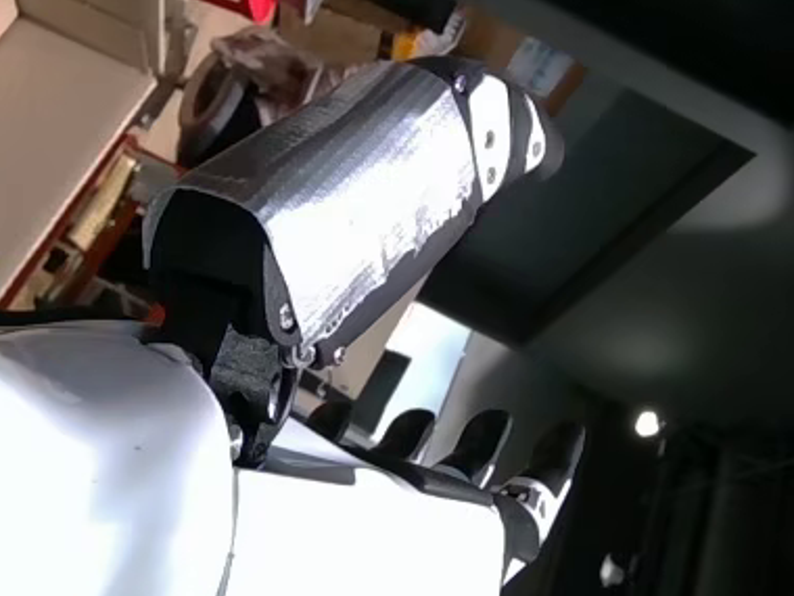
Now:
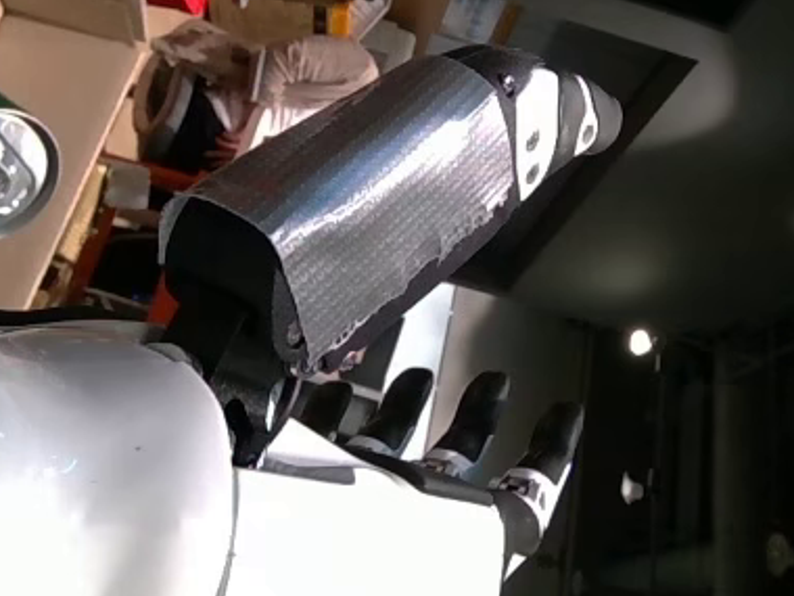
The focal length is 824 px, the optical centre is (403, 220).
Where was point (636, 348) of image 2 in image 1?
[642, 429]
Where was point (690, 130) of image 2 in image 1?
[736, 221]
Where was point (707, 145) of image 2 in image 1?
[751, 239]
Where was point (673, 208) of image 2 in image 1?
[705, 295]
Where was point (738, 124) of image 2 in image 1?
[784, 224]
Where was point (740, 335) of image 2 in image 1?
[751, 437]
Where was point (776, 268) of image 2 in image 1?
out of view
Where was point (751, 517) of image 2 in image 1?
out of view
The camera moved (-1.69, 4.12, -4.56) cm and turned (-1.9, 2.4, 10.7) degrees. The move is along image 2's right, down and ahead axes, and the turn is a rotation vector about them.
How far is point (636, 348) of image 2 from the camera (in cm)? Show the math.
Match in image 1: (642, 429)
Lens distortion: small
Without the rotation = (642, 429) rotated by (1.9, -2.4, -10.7) degrees = (635, 354)
Disparity in y = 354 - 348 = 6 px, too small to triangulate
Depth ≈ 586.3 cm
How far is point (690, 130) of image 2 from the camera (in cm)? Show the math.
Match in image 1: (736, 221)
Lens distortion: small
Without the rotation = (736, 221) rotated by (1.9, -2.4, -10.7) degrees = (689, 136)
Disparity in y = 136 - 130 = 6 px, too small to triangulate
Depth ≈ 431.6 cm
